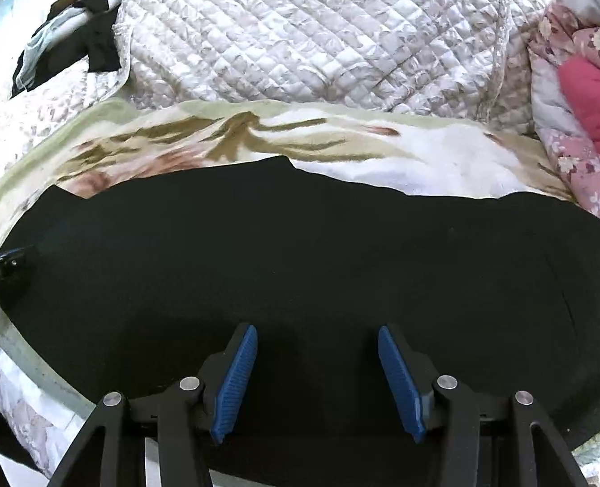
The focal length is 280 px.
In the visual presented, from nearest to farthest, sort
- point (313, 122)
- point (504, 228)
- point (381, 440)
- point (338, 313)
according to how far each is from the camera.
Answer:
1. point (381, 440)
2. point (338, 313)
3. point (504, 228)
4. point (313, 122)

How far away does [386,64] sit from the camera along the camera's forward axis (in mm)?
375

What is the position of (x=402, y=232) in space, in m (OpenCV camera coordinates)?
(0.065, -0.007, 0.167)

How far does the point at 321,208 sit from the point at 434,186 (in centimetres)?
11.8

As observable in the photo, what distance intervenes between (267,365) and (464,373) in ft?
0.309

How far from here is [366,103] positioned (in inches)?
17.10

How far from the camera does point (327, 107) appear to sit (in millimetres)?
389

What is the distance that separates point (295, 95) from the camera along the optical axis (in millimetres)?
447

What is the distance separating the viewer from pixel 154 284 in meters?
0.152

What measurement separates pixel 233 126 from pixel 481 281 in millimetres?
365

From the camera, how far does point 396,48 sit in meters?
0.351

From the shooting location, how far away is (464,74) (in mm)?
347

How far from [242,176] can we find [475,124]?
0.360 meters

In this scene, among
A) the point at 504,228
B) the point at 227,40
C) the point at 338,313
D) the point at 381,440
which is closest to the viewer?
the point at 381,440

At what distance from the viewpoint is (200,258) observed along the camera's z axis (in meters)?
0.164

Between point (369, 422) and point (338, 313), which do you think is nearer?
point (369, 422)

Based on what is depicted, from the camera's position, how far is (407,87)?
0.398 metres

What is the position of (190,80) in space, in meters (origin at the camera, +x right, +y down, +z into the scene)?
(-0.226, -0.332, 0.457)

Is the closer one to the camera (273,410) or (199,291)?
(273,410)

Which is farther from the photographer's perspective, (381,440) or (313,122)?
(313,122)

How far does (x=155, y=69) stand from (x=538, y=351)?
0.708 meters

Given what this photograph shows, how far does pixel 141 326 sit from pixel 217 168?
0.158m

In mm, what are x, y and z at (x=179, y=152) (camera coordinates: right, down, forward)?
(-153, -116, 314)
